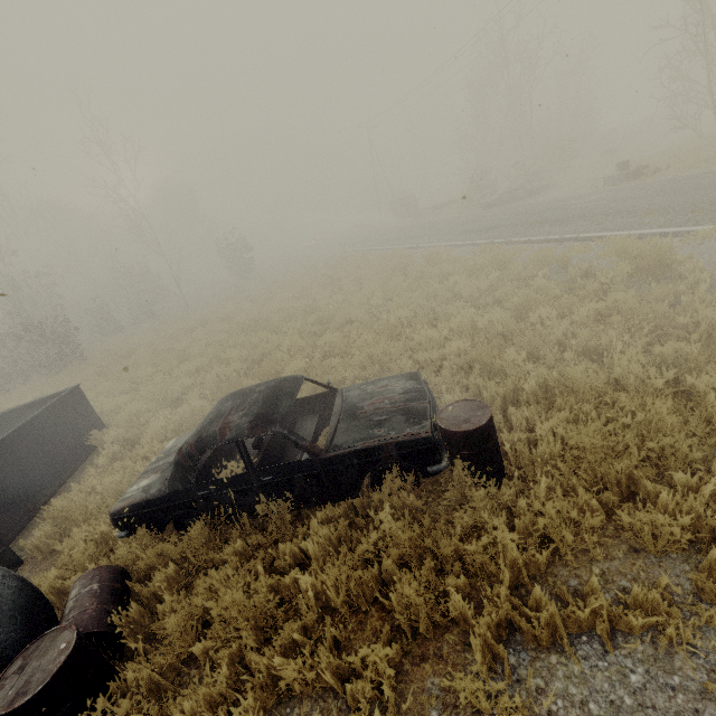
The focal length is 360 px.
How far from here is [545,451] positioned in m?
3.73

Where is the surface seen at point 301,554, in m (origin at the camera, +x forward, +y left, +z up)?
(3.76, 0.59, -2.06)

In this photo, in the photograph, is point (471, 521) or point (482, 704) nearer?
point (482, 704)

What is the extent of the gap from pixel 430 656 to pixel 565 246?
11277 millimetres

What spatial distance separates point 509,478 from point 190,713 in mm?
3493

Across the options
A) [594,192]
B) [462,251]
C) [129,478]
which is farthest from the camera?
[594,192]

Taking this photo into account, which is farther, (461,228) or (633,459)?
(461,228)

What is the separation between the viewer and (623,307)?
544 cm

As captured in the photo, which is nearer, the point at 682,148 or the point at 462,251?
the point at 462,251

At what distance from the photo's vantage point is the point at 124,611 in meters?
3.50

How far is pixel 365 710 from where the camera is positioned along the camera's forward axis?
97.5 inches

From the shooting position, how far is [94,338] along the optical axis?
101 feet

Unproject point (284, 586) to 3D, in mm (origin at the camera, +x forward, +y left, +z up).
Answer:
(3518, 720, -2248)

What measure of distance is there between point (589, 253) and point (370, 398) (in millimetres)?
8285

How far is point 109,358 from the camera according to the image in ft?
57.9

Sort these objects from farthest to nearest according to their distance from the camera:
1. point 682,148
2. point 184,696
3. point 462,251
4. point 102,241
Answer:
point 102,241, point 682,148, point 462,251, point 184,696

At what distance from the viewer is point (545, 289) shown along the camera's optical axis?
7746 mm

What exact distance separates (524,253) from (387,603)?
37.5 ft

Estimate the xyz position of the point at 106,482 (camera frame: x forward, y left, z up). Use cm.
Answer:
(609, 427, -212)

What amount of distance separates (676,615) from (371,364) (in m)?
5.10

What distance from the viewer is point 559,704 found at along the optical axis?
227 cm

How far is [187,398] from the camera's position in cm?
929

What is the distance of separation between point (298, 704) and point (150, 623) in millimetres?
2003
